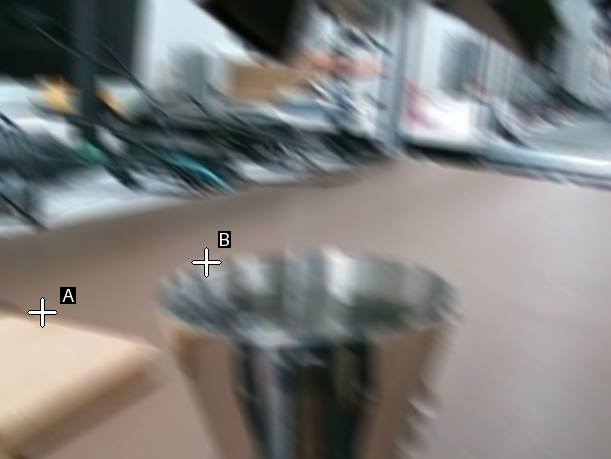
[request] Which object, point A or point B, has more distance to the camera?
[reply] point B
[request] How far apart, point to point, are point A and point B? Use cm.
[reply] about 17.4 cm
